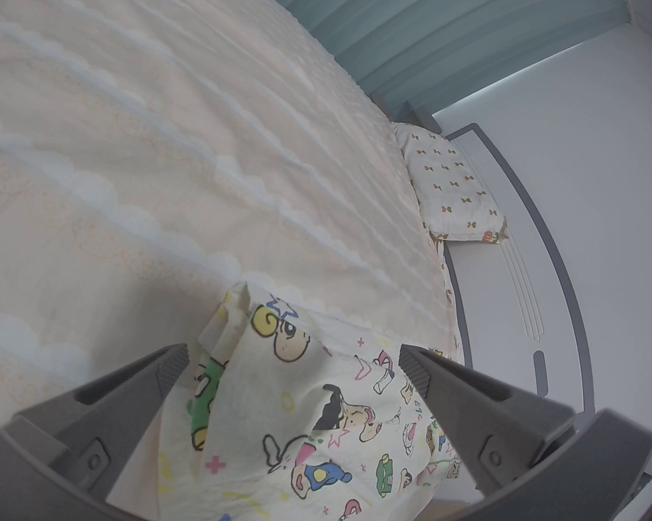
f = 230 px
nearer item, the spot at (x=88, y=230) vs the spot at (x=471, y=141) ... spot at (x=88, y=230)
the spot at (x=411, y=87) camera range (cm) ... 120.1
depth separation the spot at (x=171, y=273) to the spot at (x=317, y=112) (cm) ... 22.3
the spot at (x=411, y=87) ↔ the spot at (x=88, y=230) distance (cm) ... 173.2
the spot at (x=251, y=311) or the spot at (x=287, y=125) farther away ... spot at (x=287, y=125)
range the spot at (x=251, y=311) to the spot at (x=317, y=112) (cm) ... 34.7
